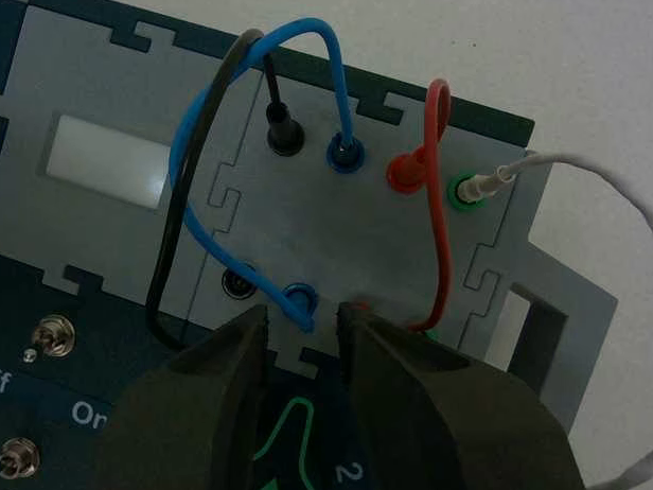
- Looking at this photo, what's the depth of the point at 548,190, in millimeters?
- 254 mm from the camera.
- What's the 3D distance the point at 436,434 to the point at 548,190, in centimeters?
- It's about 21 cm.
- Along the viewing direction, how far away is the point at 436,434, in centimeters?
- 7 cm or so.
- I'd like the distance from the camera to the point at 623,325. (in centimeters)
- About 26 cm from the camera.
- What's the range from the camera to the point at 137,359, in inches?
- 7 in, roughly.
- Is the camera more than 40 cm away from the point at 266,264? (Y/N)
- N
